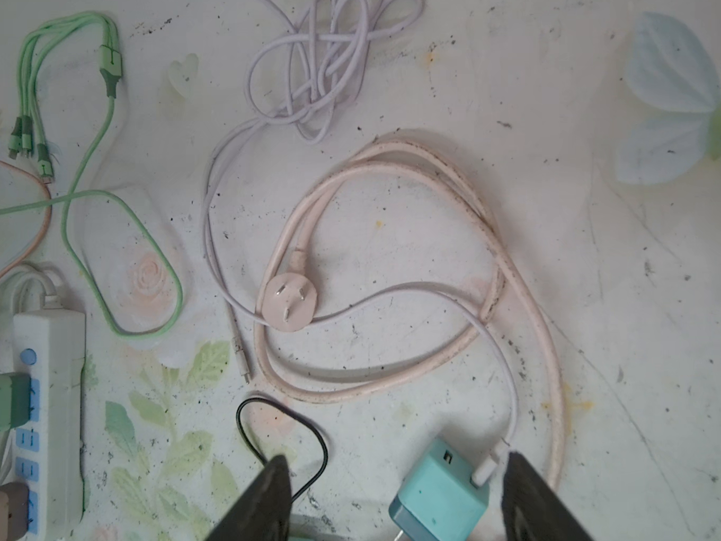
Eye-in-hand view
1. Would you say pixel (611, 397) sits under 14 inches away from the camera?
Yes
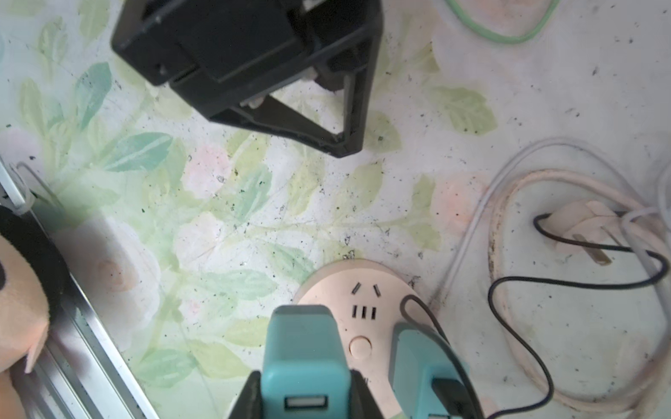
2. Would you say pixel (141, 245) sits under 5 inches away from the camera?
No
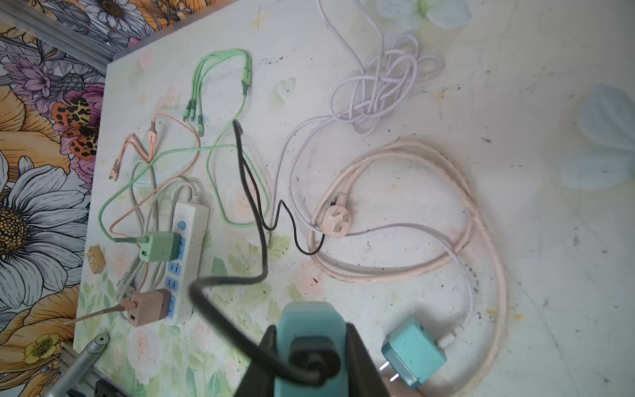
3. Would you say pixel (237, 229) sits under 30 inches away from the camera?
Yes
